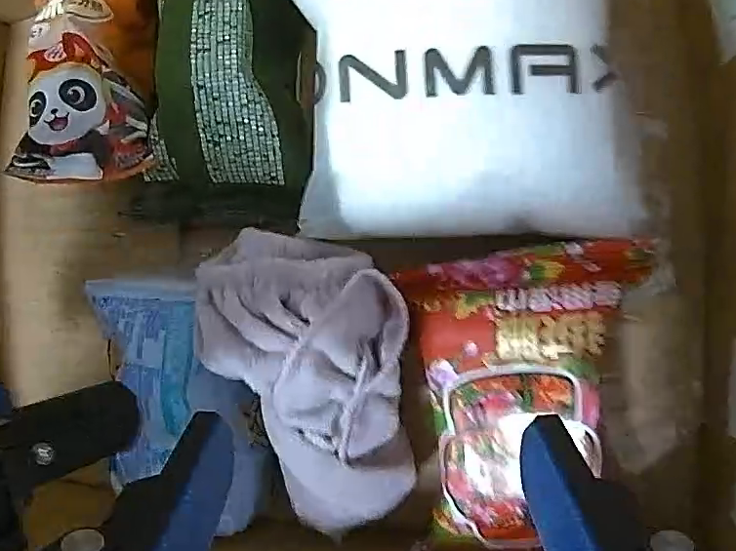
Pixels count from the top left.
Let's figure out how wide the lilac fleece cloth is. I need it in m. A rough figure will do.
0.05 m.
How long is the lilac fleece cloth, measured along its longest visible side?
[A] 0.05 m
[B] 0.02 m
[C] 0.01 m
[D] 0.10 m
D
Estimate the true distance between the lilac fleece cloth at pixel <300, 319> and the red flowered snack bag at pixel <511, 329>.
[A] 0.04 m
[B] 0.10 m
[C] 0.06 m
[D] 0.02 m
C
